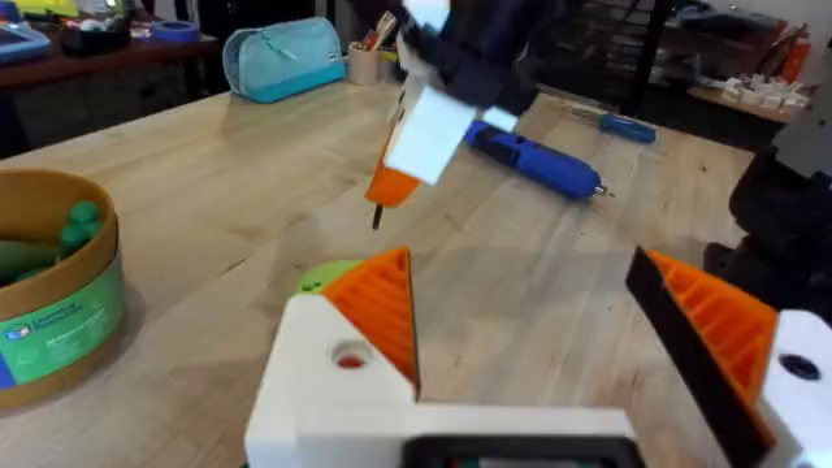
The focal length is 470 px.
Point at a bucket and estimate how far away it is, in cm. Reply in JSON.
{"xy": [52, 299], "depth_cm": 26.3}
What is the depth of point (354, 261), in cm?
41.2
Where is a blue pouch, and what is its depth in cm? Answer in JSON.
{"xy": [280, 59], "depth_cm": 75.0}
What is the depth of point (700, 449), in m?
0.326
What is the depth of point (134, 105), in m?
2.419
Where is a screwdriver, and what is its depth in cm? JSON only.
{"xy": [540, 161], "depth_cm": 61.3}
